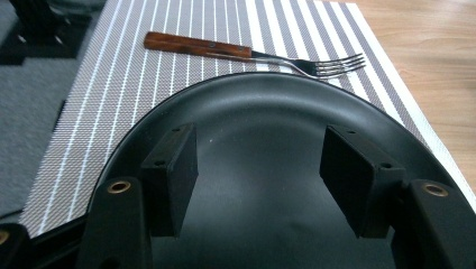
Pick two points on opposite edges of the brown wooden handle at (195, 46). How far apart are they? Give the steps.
Physical span ≈ 9.8 cm
Edge pixels: (144, 39), (251, 54)
Span in pixels = √((251 - 144)² + (54 - 39)²) = 108 px
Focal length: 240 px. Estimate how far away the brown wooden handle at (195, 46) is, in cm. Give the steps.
Distance from the camera = focal length × physical span / span in pixels = 240 × 9.8 / 108 = 21.8 cm
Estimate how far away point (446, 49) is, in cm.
28.5
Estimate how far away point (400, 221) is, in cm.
7.0
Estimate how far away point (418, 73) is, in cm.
25.4
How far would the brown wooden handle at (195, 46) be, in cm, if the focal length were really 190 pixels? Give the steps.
Distance from the camera = focal length × physical span / span in pixels = 190 × 9.8 / 108 = 17.2 cm
